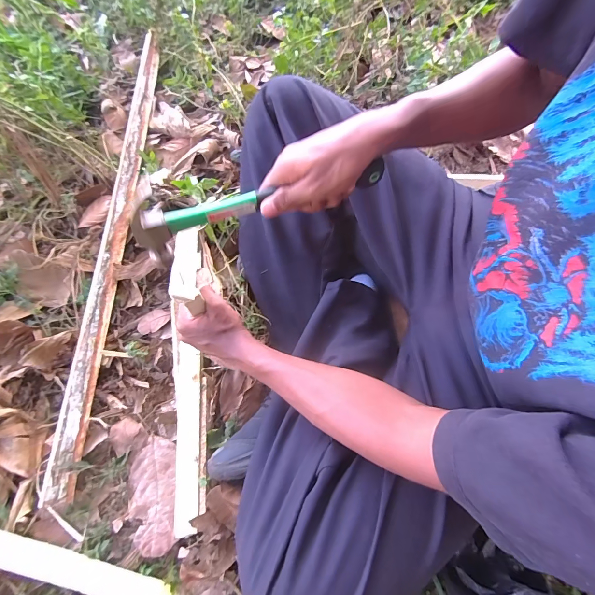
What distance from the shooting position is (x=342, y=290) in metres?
0.496

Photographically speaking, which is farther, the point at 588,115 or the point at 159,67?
the point at 159,67

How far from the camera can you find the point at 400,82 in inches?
31.42

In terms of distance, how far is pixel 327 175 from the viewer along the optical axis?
29.7 centimetres

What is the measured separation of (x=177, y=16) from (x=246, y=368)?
78.7cm

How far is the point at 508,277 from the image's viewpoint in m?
0.304

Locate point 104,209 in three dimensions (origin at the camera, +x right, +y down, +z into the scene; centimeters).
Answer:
(-39.7, -18.0, 65.5)

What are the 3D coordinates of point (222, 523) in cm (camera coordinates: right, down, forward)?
(-10.5, 31.6, 44.5)

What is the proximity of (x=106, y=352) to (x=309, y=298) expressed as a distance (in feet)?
1.193

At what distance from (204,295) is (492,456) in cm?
34.3

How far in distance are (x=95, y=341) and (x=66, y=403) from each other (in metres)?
0.101

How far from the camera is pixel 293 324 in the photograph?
490 mm

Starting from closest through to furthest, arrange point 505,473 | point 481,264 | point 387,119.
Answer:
point 505,473
point 387,119
point 481,264

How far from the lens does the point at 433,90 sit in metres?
0.320

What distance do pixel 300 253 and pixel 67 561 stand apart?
535mm

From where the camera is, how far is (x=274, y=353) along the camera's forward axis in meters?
0.398

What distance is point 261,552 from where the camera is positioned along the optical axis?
29.3cm

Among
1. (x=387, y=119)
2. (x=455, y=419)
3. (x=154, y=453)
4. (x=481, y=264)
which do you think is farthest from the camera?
(x=154, y=453)

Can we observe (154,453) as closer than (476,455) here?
No

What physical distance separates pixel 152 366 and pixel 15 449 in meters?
0.213

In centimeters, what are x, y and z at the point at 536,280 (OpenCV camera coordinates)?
(21.1, -1.5, 28.1)

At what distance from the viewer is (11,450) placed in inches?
18.55

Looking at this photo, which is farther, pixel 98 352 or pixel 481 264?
pixel 98 352
